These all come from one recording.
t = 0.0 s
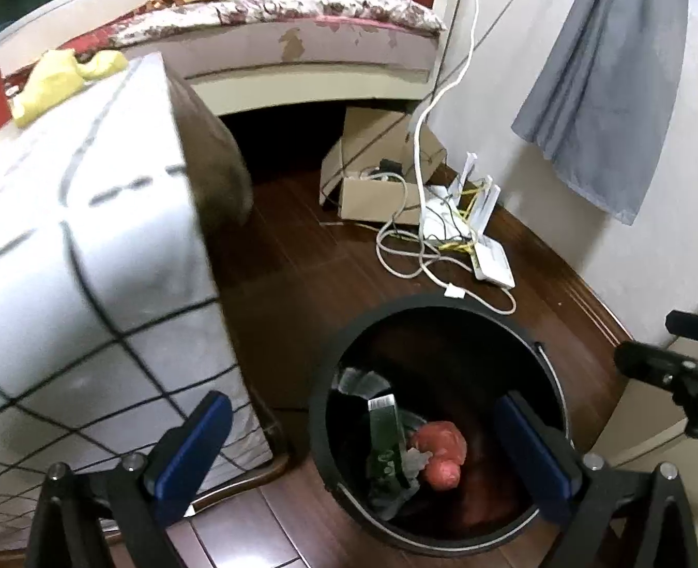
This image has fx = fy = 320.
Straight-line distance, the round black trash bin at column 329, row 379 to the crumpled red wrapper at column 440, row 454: 251 millimetres.
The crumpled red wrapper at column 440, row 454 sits 376 millimetres from the camera.
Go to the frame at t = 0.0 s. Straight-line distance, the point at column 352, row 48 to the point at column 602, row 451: 972 millimetres.
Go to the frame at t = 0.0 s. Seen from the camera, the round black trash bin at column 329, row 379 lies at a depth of 240 millimetres.
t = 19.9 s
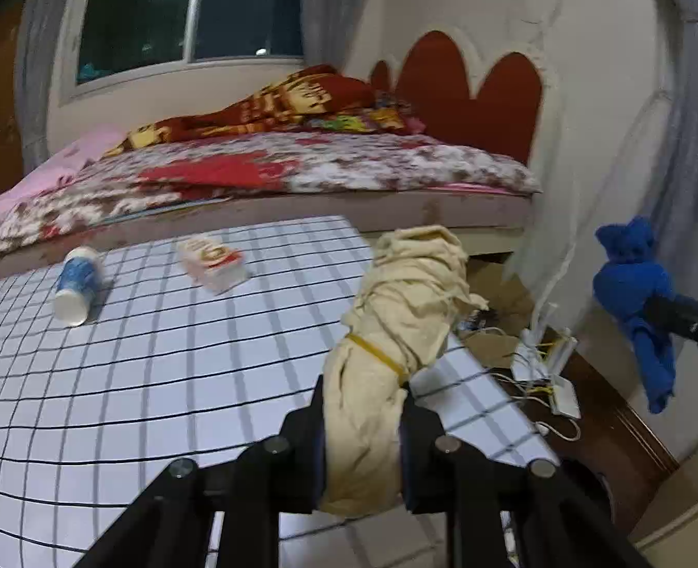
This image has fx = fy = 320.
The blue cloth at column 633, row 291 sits 127 millimetres from the camera.
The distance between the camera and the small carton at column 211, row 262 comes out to 358 millimetres.
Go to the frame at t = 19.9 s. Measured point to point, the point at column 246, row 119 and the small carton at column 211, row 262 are 1238 millimetres apart.
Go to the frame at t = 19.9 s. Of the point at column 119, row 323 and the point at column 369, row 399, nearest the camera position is the point at column 369, row 399.
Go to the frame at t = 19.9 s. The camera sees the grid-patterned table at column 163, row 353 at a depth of 269 millimetres.
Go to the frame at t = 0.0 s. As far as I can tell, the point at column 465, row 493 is 324 millimetres from the camera.
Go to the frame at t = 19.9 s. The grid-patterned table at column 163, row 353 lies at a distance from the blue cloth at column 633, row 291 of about 379 millimetres.
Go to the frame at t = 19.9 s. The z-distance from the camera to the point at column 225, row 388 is 244 millimetres.
